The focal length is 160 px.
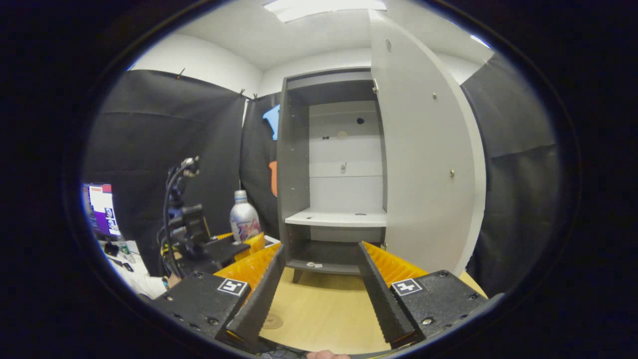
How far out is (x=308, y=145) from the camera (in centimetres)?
71.9

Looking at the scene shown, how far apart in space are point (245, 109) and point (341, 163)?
1.062 meters

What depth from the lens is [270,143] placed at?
1.066 meters

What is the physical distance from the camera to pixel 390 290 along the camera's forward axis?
66 millimetres

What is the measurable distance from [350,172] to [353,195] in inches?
4.47

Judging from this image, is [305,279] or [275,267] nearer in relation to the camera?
[275,267]

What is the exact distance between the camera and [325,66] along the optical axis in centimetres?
111.8

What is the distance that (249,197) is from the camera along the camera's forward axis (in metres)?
1.067

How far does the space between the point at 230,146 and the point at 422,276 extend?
124.0cm

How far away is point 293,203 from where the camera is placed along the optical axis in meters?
0.579

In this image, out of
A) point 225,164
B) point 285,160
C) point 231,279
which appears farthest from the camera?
point 225,164

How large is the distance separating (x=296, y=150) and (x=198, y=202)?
0.732 metres

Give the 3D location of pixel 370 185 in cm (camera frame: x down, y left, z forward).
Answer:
(0.9, -21.4, 66.0)

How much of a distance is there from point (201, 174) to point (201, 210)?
0.963 metres

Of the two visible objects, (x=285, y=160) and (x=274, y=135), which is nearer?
(x=285, y=160)

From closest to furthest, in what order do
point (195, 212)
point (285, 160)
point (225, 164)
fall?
point (195, 212) < point (285, 160) < point (225, 164)

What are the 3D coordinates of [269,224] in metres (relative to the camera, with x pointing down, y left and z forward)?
(0.320, 0.346, 1.026)

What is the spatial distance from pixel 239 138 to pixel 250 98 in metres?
0.474

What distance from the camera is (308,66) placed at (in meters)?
1.160

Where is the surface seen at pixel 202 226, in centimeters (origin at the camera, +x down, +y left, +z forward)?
(4.2, 10.2, 10.6)

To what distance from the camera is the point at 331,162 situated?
0.705 metres

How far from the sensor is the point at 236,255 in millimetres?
138

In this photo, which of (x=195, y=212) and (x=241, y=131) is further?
(x=241, y=131)
